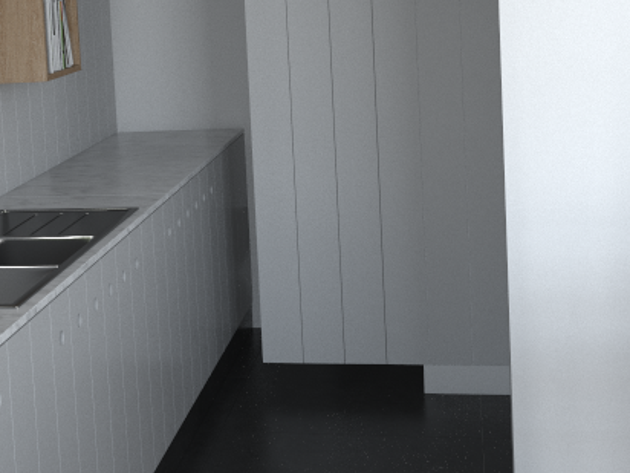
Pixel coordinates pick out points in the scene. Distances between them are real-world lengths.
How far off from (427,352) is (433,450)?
60cm

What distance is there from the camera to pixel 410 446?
4624 millimetres

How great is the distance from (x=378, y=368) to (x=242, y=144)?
1123 mm

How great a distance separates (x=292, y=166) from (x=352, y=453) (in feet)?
3.55

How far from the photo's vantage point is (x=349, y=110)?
4958 millimetres

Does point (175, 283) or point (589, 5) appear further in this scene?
point (175, 283)

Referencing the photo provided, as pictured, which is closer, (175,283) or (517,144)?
(517,144)

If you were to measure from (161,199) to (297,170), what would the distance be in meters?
0.89

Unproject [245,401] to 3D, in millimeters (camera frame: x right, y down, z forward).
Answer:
(-259, 606, 5091)

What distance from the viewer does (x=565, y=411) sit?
3.86 m

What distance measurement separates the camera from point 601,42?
364 cm

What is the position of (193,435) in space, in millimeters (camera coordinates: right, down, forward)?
(-418, 681, 4726)

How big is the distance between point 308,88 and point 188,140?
0.81 meters

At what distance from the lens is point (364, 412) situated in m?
4.95

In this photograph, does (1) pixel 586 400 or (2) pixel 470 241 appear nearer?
(1) pixel 586 400

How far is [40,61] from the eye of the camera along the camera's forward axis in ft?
13.5

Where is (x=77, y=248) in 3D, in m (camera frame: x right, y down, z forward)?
(-0.65, 0.04, 3.72)

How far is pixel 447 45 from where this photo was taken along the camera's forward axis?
16.0ft

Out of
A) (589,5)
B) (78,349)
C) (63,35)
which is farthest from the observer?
(63,35)

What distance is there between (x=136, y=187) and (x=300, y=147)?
77cm

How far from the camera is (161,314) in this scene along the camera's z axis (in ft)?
13.9

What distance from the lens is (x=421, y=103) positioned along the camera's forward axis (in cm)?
493

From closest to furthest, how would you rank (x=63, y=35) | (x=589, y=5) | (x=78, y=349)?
(x=78, y=349), (x=589, y=5), (x=63, y=35)
